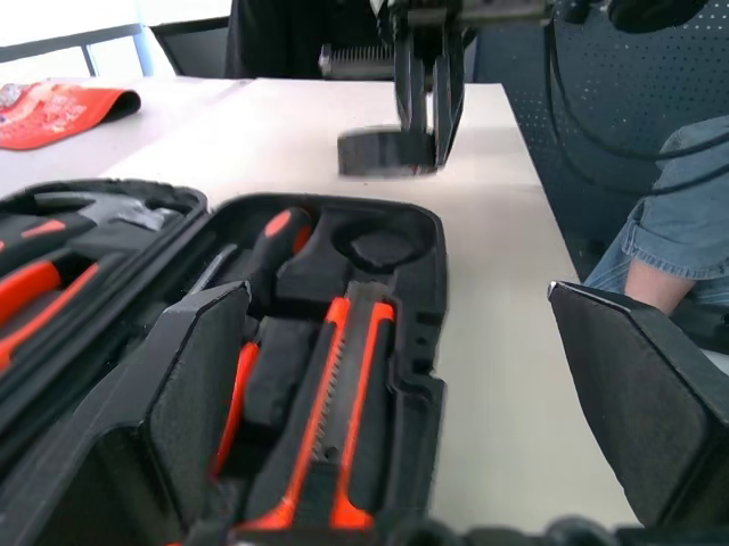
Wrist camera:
Q: 0.05 m wide hole, the small dark tape roll located at (381, 152) pass or not
Yes or no?
A: yes
